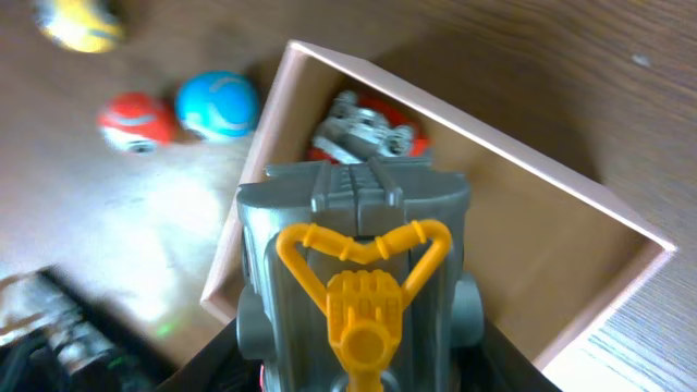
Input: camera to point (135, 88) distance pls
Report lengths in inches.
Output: Point (135, 88) sits about 14.3 inches away.
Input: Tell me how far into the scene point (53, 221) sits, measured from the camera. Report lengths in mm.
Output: Roughly 475 millimetres.
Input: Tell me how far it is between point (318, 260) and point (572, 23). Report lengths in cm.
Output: The distance is about 23.5 centimetres.
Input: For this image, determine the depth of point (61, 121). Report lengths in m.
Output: I'd estimate 0.420 metres.
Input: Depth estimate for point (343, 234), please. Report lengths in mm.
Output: About 65 millimetres from the camera.
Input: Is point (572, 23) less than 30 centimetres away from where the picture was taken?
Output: Yes
